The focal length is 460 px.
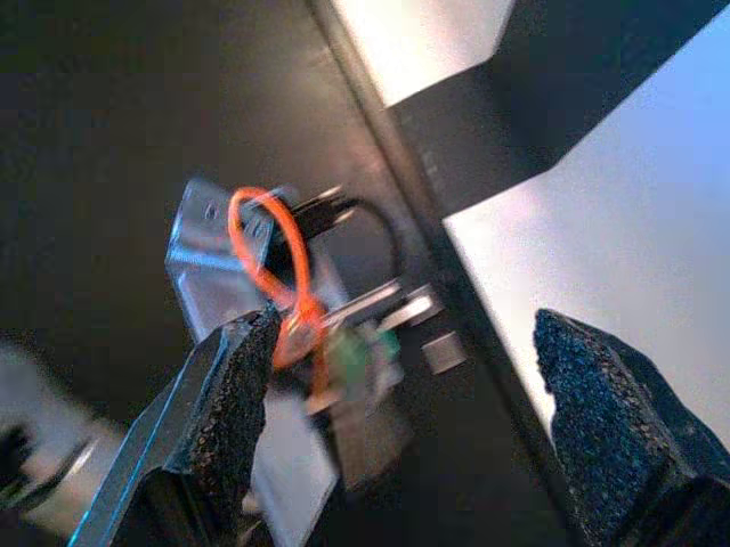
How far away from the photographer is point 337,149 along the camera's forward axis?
736 mm

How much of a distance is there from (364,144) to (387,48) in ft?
0.534

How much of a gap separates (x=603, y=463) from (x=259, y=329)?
0.069m

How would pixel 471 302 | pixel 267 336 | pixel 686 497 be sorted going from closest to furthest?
pixel 686 497 → pixel 267 336 → pixel 471 302

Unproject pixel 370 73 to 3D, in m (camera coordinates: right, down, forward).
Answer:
(0.008, -0.316, 0.748)

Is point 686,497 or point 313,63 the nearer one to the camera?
point 686,497

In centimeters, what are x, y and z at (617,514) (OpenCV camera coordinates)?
(4.2, 4.1, 7.7)

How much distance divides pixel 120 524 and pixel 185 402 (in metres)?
0.019

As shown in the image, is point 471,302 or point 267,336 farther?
point 471,302

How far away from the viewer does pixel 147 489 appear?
6.5 cm

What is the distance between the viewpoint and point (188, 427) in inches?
2.85

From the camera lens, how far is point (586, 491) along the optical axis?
0.281ft

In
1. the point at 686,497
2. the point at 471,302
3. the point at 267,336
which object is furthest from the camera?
the point at 471,302

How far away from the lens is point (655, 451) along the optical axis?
2.67 inches

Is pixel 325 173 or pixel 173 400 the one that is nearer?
pixel 173 400

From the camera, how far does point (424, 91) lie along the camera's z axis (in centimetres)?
75.4

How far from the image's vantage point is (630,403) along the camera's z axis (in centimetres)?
7.5

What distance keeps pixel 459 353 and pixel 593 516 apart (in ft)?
2.160

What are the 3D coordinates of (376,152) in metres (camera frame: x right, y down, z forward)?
(0.019, -0.187, 0.744)

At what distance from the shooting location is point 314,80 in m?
0.742

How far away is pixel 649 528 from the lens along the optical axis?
0.072 m

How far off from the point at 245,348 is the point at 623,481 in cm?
6.9

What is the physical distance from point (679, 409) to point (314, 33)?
0.797 meters
